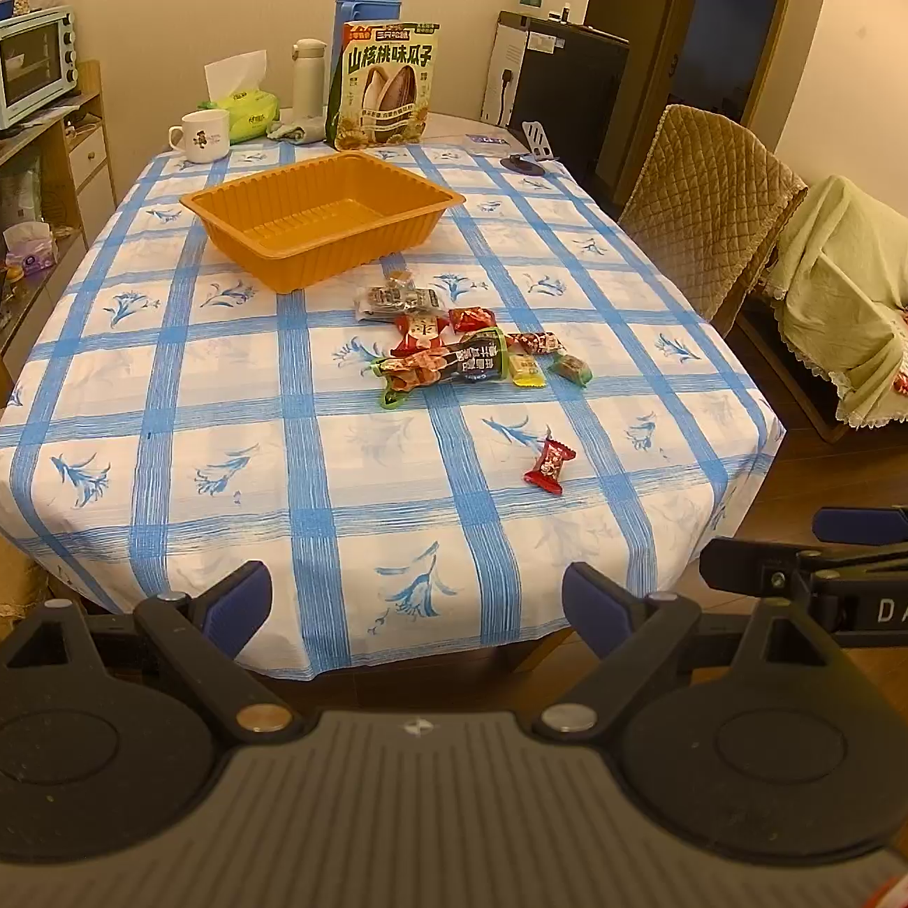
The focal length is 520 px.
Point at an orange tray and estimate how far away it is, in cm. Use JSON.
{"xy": [297, 225], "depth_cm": 60.6}
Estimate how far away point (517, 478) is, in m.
0.389
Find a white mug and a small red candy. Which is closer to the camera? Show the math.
White mug: at (204, 130), depth ≈ 69.7 cm
Small red candy: at (545, 474), depth ≈ 38.3 cm
Compare the depths: 38.3 < 69.7
Closer to the camera: small red candy
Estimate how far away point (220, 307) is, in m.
0.483
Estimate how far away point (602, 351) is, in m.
0.510
